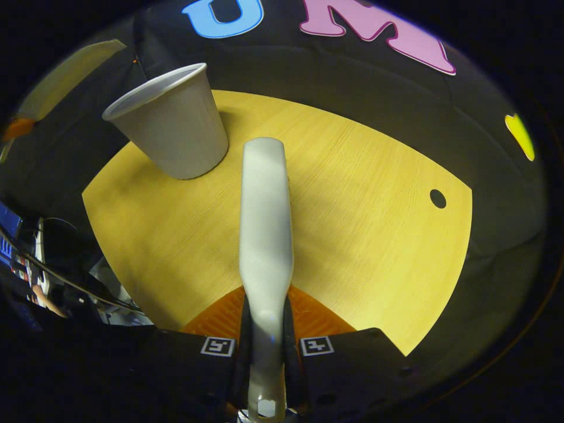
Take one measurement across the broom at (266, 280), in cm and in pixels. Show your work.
Physical size ~ 3.0 cm
Opposite edges: (241, 280), (291, 280)
Size in pixels = 291 - 241 = 50 px
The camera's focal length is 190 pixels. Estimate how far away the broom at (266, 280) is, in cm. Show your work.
Depth = focal length * physical size / size in pixels = 190 * 3.0 / 50 = 11.4 cm
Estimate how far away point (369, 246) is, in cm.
26.6
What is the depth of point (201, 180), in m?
0.357
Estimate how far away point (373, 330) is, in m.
0.063
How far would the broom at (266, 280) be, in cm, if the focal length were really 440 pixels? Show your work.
Depth = focal length * physical size / size in pixels = 440 * 3.0 / 50 = 26.4 cm
